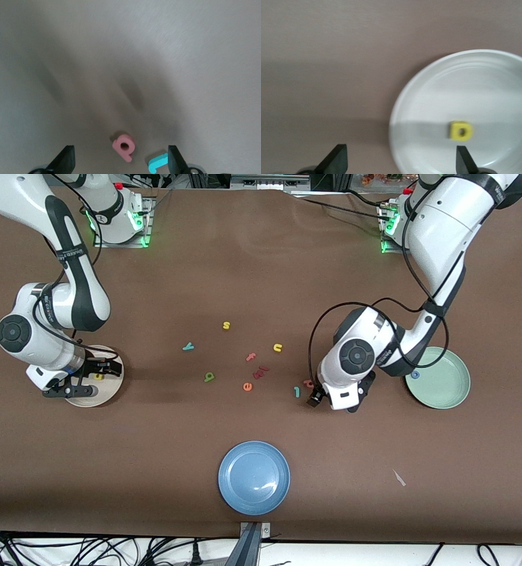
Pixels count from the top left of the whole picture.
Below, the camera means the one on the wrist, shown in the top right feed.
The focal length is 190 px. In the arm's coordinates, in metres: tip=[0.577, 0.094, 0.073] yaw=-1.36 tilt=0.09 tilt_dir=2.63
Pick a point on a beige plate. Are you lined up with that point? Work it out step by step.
Beige plate: pixel (419, 111)
Where the gripper would land: (409, 121)
Gap right in the image ≈ 0.012 m
Gap up in the image ≈ 0.012 m
Image right, in the arm's axes = (cos(yaw), sin(yaw)) = (cos(-1.36), sin(-1.36)) = (0.209, -0.978)
Image up, in the arm's axes = (-sin(yaw), cos(yaw)) = (0.978, 0.209)
Move = gap right × image right + gap up × image up = 0.012 × (0.209, -0.978) + 0.012 × (0.978, 0.209) = (0.014, -0.009) m
Target = tip + move = (0.577, 0.094) + (0.014, -0.009) = (0.591, 0.085) m
Length of the move = √(0.014² + (-0.009)²) = 0.017 m
Lined up (within 0.02 m)? 0.017 < 0.02, so yes
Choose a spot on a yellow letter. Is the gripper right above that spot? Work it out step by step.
Yellow letter: pixel (460, 131)
Where the gripper would land: (409, 121)
Gap right in the image ≈ 0.063 m
Gap up in the image ≈ -0.016 m
Image right, in the arm's axes = (cos(yaw), sin(yaw)) = (cos(-1.36), sin(-1.36)) = (0.209, -0.978)
Image up, in the arm's axes = (-sin(yaw), cos(yaw)) = (0.978, 0.209)
Move = gap right × image right + gap up × image up = 0.063 × (0.209, -0.978) + (-0.016) × (0.978, 0.209) = (-0.002, -0.065) m
Target = tip + move = (0.577, 0.094) + (-0.002, -0.065) = (0.575, 0.029) m
Length of the move = √((-0.002)² + (-0.065)²) = 0.065 m
Lined up (within 0.02 m)? 0.065 ≥ 0.02, so no
